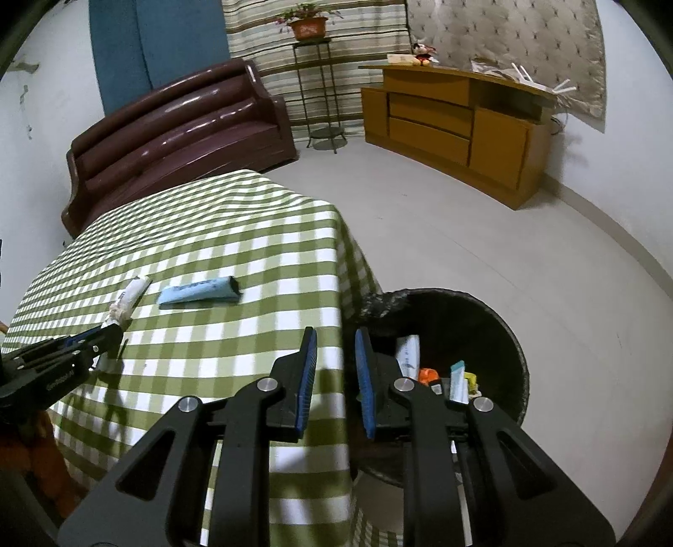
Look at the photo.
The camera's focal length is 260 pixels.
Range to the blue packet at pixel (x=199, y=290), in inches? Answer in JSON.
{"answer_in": 6.9}
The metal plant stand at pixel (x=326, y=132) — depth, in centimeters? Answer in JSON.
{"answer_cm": 190.1}
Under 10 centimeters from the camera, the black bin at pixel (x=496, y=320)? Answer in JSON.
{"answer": false}
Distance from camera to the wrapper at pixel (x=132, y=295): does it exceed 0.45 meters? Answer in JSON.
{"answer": false}
